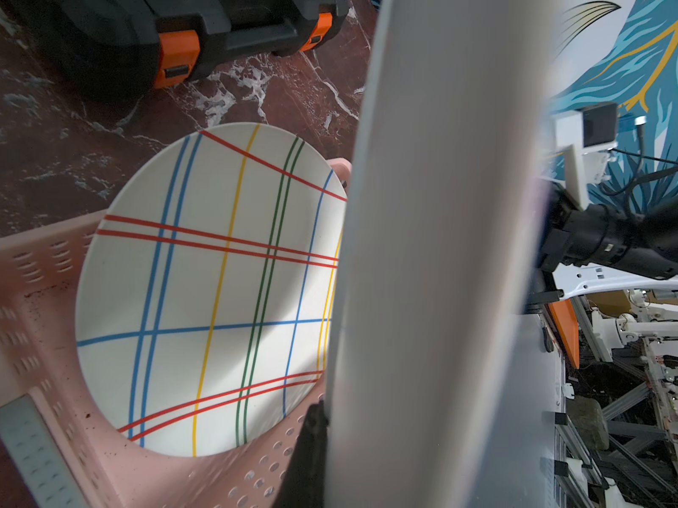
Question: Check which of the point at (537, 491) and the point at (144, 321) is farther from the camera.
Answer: the point at (537, 491)

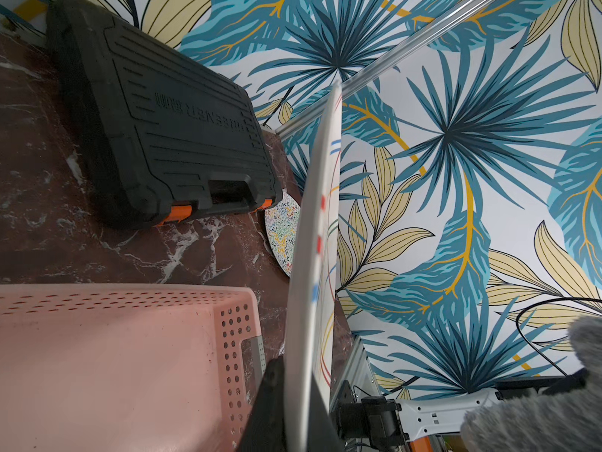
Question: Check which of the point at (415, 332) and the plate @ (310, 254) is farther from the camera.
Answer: the point at (415, 332)

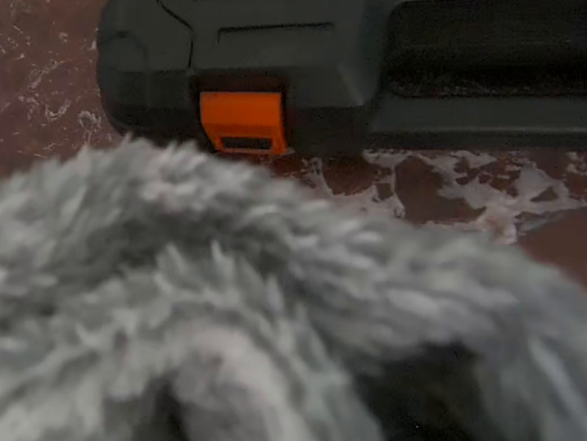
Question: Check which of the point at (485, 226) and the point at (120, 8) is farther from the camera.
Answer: the point at (485, 226)

